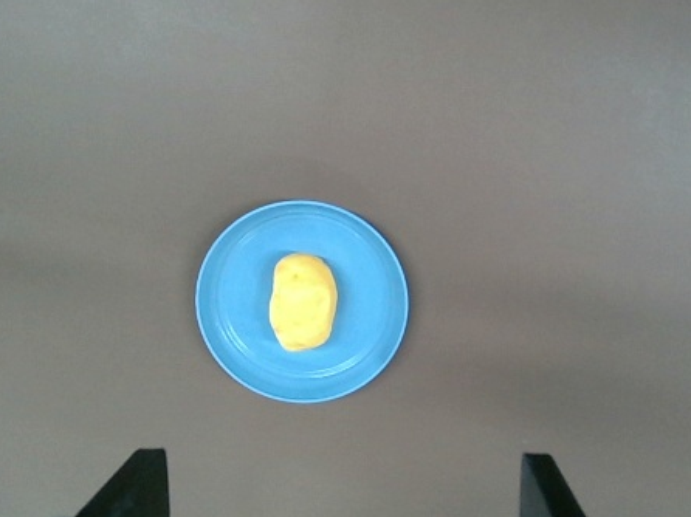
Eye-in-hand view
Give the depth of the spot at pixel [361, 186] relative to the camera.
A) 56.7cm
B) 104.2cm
A

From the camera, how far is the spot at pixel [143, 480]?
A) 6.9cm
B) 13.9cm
B

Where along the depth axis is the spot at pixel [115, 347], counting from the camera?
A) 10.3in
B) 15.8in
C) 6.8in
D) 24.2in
D

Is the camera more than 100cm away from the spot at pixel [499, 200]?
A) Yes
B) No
B

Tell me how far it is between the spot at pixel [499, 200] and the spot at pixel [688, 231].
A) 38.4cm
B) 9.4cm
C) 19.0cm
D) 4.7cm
C

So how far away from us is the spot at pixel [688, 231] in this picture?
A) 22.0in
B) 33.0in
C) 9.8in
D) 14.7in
A

